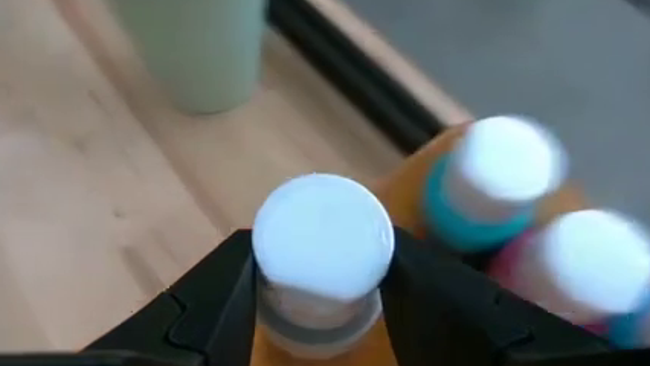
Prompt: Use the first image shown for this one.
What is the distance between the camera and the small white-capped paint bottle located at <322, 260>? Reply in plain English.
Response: The range from the camera to the small white-capped paint bottle located at <322, 260> is 0.094 m.

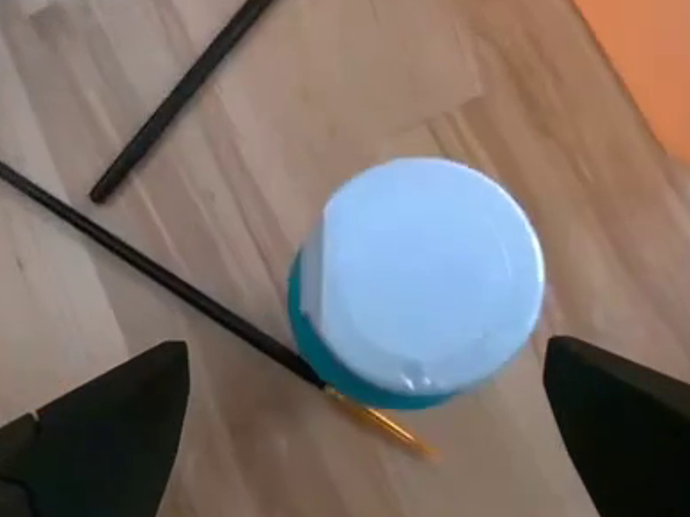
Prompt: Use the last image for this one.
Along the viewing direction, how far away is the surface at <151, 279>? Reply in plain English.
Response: The surface at <151, 279> lies at roughly 0.159 m from the camera.

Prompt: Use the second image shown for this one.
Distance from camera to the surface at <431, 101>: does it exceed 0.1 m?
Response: Yes

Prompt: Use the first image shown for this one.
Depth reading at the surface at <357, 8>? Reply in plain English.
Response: The range from the camera to the surface at <357, 8> is 1.350 m.

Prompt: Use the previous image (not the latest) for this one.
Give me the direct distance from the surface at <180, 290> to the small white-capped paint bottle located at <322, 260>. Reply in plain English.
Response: The Euclidean distance from the surface at <180, 290> to the small white-capped paint bottle located at <322, 260> measures 0.029 m.

